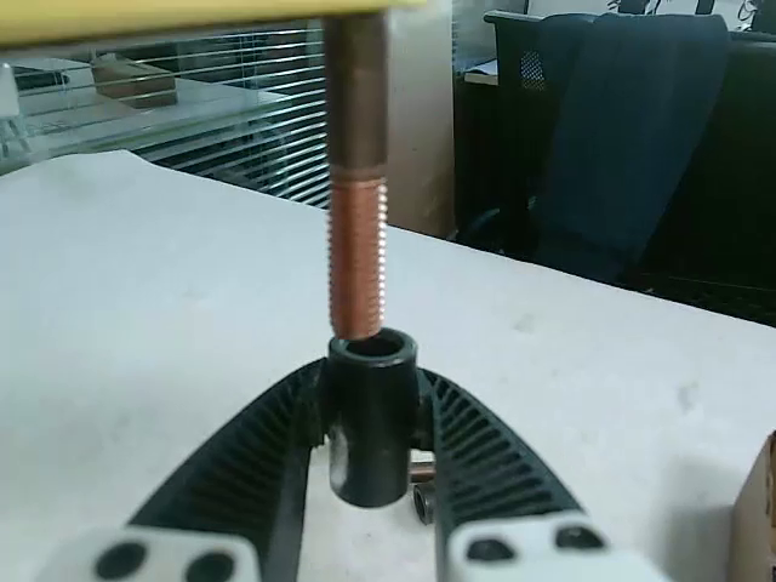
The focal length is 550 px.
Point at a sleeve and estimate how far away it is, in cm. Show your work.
Pixel: (372, 437)
Edge pixels: (319, 409), (417, 424)
Span in pixels = √((417 − 319)² + (424 − 409)²) = 99 px
Real span ≈ 2.2 cm
Depth = focal length × real span / span in pixels = 550 × 2.2 / 99 = 12.2 cm
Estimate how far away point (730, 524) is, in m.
0.253
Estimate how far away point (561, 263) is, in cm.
51.8
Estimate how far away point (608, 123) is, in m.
0.446
